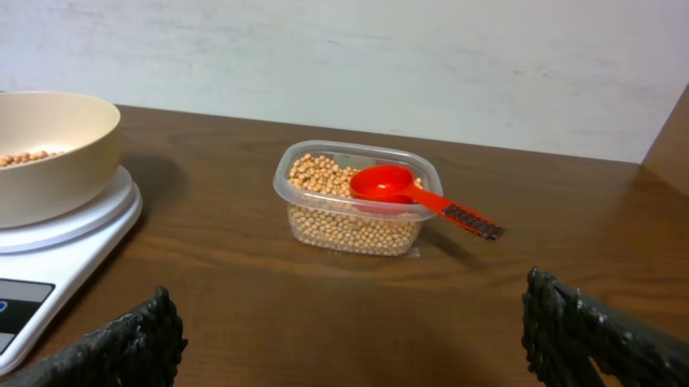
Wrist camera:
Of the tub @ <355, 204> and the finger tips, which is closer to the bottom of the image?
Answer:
the finger tips
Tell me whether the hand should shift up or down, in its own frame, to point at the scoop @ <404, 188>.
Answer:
down
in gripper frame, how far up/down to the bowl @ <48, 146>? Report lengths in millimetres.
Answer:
34 millimetres down
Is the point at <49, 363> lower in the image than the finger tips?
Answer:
yes
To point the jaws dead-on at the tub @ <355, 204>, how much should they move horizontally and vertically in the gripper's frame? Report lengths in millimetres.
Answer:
11 millimetres right / 63 millimetres down
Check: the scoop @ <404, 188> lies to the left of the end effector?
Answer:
no
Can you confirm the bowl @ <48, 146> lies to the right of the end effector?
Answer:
no
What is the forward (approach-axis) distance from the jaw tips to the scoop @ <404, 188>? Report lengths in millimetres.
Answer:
233 millimetres
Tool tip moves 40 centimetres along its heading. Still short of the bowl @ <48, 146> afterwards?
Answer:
no
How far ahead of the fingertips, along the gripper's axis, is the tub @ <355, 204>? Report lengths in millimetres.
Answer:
196 millimetres
